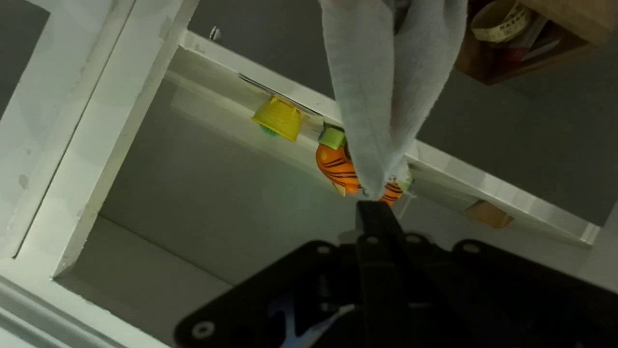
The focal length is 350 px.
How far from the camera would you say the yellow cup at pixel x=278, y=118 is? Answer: Close to 39.0 centimetres.
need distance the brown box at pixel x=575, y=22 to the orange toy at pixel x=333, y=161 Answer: 26.1 centimetres
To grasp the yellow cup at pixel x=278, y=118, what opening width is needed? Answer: Best guess: 3.4 centimetres.
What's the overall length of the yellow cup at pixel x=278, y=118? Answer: Around 5.0 centimetres, longest side.
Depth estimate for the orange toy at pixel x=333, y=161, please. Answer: About 39.1 centimetres from the camera.
